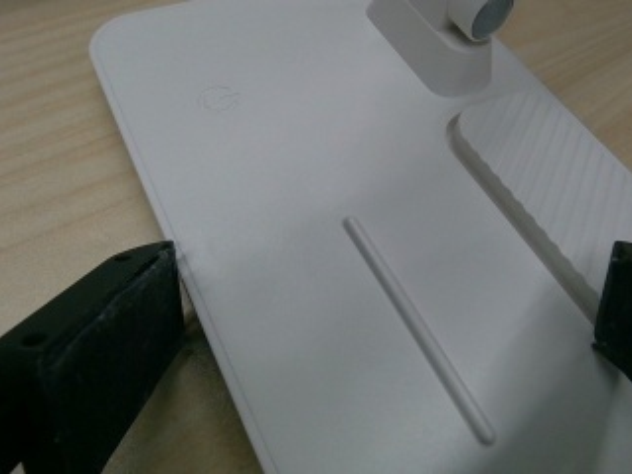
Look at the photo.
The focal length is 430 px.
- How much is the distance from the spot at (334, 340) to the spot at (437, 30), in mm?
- 94 mm
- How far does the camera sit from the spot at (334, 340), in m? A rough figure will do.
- 0.09 m
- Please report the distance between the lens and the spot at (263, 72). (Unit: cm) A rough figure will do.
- 13 cm
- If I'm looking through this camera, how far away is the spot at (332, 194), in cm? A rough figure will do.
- 11 cm
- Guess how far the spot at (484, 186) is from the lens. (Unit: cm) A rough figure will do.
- 11 cm
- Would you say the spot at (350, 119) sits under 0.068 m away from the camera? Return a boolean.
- false
